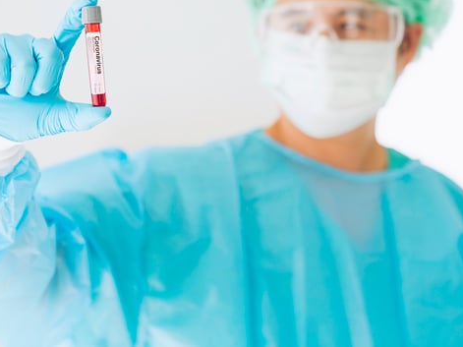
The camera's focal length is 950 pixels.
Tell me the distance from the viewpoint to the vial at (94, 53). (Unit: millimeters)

Around 791 millimeters

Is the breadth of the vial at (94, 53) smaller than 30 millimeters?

Yes

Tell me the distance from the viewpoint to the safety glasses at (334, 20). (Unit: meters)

Around 1.071 meters

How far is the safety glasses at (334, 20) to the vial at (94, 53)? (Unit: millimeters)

Around 379 millimeters

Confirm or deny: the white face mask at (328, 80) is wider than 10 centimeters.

Yes

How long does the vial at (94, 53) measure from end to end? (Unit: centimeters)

Around 8.4 centimeters

